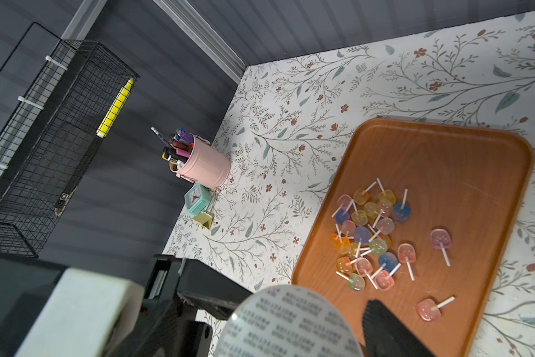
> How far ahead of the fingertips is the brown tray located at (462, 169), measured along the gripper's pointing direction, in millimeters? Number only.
218
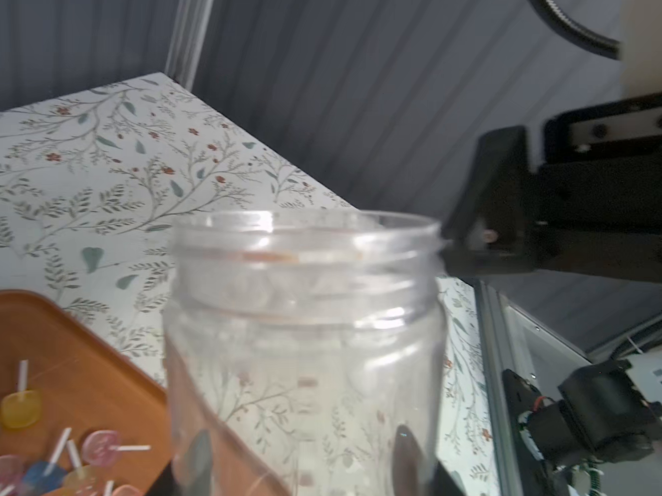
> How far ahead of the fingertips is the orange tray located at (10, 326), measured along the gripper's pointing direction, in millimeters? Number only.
144
